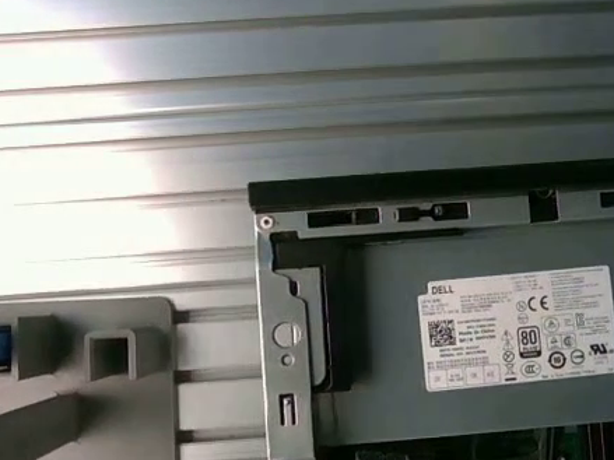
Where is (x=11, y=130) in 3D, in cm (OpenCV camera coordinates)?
(-20.1, -6.7, 39.7)

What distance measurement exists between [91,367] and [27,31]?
240 millimetres

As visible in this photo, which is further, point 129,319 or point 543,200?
point 129,319

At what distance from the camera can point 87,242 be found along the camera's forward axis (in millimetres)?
384

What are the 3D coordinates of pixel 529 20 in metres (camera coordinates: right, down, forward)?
(0.157, -0.148, 0.388)

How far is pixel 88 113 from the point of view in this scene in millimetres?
396

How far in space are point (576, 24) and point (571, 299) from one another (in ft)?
0.862

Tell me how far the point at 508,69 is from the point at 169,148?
0.791 ft

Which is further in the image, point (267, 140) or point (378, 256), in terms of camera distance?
point (267, 140)

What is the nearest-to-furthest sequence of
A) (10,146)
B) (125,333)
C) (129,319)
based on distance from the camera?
1. (125,333)
2. (129,319)
3. (10,146)

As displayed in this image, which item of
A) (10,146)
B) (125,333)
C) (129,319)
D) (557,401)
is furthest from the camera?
(10,146)

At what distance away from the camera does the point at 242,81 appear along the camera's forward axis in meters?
0.393

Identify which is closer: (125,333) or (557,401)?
(557,401)

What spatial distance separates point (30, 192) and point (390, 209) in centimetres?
28.7

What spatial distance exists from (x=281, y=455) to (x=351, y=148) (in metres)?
0.237

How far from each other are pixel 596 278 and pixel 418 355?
7.7 cm

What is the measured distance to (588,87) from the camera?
0.380 m

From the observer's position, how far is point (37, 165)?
1.290ft

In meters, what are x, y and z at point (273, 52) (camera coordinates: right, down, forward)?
(-0.023, -0.123, 0.394)

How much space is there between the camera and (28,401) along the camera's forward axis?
36.6cm

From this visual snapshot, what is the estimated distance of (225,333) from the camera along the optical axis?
0.371 metres

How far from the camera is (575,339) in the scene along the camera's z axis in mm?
206

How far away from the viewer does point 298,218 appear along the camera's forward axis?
20.8 centimetres
